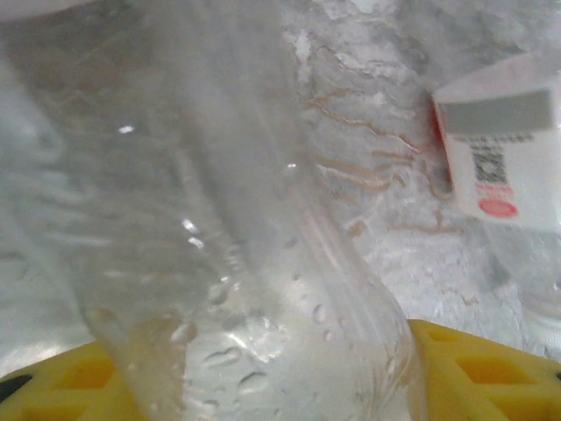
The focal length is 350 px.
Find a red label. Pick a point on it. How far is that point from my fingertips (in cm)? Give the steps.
Where the fingertips would meet: pixel (289, 340), depth ≈ 9.3 cm
Red label: pixel (497, 208), depth ≈ 12.2 cm
Ahead = object depth − fingertip depth = 12.2 − 9.3 = 2.9 cm
Right of the fingertips ≈ 7.5 cm
Down from the fingertips ≈ -3.6 cm
Total distance = √(ahead² + right² + down²) = √(2.9² + 7.5² + (-3.6)²) = 8.8 cm
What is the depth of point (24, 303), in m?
0.094
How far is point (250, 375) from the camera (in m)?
0.076
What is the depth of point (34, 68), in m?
0.087
